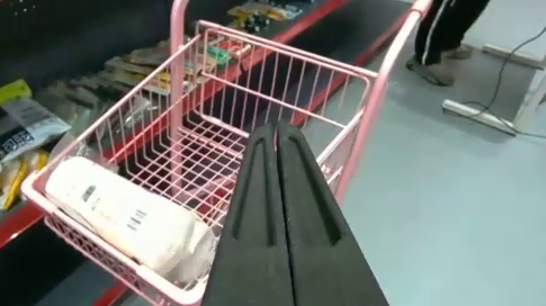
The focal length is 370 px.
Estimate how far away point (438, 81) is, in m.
1.609
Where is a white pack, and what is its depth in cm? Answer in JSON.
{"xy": [126, 216], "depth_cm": 44.1}
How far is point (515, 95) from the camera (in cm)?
156.1
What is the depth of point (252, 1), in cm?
135.6
